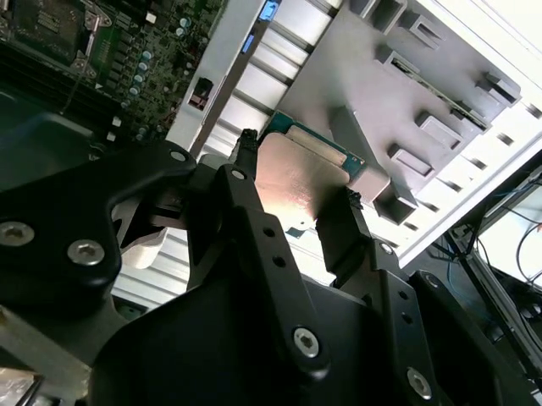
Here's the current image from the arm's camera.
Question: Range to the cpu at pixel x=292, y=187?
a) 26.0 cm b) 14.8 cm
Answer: b) 14.8 cm

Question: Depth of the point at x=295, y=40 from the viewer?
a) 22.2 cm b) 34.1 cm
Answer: b) 34.1 cm

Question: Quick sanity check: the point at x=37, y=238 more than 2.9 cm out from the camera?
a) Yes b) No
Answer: a) Yes

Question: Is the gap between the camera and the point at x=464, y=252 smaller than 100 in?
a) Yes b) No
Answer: a) Yes

